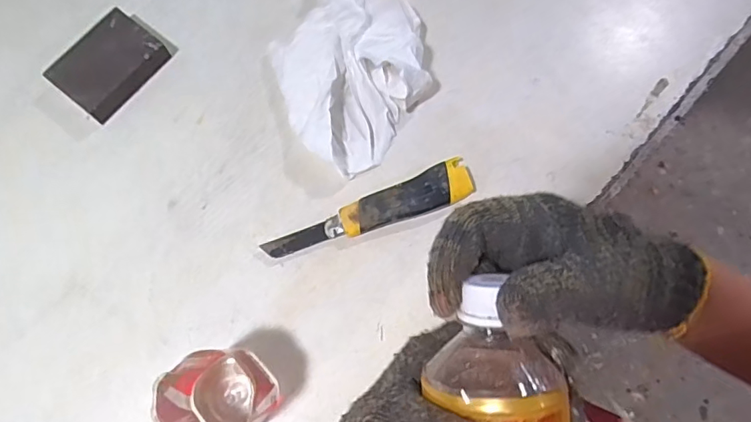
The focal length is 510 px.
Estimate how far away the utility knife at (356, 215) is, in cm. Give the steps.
Edge pixels: (273, 258), (470, 171)
Actual size across the line of sight: about 19.9 cm
Size in the image = sqrt((470 - 273)^2 + (258 - 171)^2) = 215 px
Distance from the camera = focal length * actual size / size in the image = 510 * 19.9 / 215 = 47.2 cm
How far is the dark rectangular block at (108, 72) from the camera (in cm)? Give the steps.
Edge pixels: (71, 100), (146, 27)
Actual size across the line of sight: about 10.5 cm
Size in the image = sqrt((146 - 71)^2 + (100 - 27)^2) = 105 px
Distance from the camera = focal length * actual size / size in the image = 510 * 10.5 / 105 = 51.0 cm
